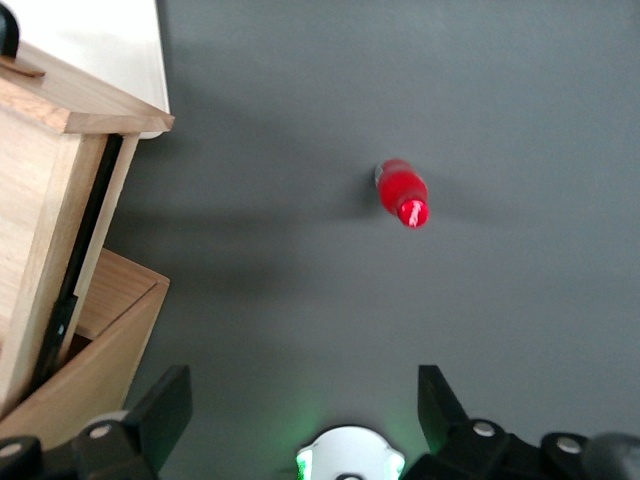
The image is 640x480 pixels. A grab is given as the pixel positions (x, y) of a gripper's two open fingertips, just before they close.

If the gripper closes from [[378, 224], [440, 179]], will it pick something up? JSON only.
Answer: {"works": true}

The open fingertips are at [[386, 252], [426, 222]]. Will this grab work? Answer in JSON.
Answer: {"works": false, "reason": "slips"}

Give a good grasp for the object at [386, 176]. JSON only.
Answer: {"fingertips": [[385, 215], [432, 186]]}

